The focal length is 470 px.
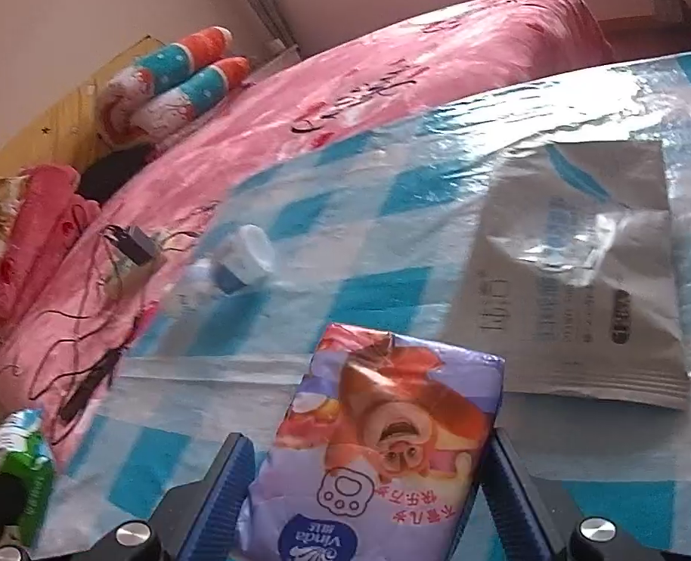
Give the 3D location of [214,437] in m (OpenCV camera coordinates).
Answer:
(-0.069, 0.080, 0.225)

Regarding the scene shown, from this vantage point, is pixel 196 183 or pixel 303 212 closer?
pixel 303 212

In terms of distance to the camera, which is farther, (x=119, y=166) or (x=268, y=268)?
(x=119, y=166)

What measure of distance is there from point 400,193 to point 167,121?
1887mm

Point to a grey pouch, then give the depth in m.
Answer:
[588,283], 0.145 m

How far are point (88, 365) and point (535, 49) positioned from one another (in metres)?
0.997

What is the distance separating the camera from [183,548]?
0.234ft

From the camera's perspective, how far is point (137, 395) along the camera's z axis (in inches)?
11.76

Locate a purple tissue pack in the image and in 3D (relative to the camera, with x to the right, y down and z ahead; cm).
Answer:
[382,472], at (0.8, 4.5, 10.3)

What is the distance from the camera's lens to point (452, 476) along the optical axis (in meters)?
0.097

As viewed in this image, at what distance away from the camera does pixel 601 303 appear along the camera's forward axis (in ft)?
0.461

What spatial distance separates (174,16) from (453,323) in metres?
3.020

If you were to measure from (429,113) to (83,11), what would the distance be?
8.621 feet

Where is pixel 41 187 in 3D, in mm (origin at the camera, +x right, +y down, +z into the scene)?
(-1138, -373, 1453)

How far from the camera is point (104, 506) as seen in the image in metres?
0.227

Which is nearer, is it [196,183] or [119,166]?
[196,183]

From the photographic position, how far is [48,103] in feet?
6.251

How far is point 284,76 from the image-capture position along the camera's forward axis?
1786 mm

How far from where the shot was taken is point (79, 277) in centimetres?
115.9
